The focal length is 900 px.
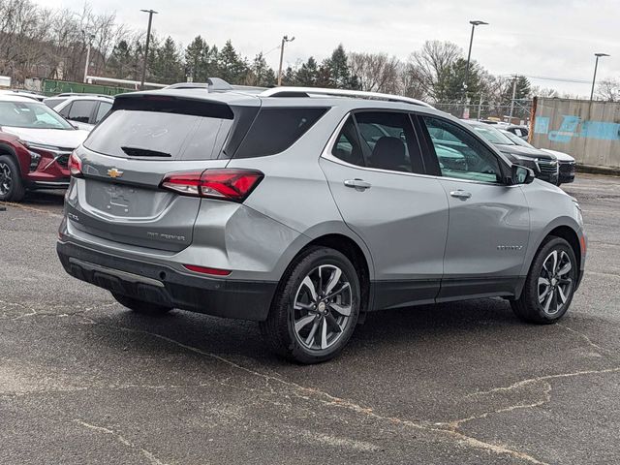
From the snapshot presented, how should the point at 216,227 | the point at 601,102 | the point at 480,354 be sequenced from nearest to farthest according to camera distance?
the point at 216,227, the point at 480,354, the point at 601,102

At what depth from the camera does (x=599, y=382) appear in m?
5.77

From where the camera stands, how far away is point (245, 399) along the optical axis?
4.94 meters

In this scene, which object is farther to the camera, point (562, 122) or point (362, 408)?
point (562, 122)

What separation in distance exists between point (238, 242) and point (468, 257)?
81.4 inches

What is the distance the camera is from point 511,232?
6840mm

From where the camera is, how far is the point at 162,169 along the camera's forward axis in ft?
17.5

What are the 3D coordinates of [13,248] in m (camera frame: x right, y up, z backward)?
(-3.06, -0.16, -9.26)

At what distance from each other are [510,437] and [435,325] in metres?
2.55

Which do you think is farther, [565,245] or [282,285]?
[565,245]

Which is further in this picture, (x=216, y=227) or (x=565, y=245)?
(x=565, y=245)

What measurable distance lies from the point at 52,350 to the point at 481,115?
4780cm

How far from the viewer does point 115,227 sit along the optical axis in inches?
219

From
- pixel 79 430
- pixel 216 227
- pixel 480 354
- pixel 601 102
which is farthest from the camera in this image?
pixel 601 102

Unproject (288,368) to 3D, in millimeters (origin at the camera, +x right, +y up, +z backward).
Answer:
(-136, -849, -5598)

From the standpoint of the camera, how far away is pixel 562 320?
24.9 feet

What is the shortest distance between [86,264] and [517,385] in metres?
2.81

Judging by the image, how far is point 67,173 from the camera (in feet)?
42.9

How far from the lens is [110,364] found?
5.41m

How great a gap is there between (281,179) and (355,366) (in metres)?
1.32

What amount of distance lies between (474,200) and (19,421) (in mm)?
3595

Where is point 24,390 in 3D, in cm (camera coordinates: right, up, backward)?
(-153, -85, -481)

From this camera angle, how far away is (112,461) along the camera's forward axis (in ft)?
13.0
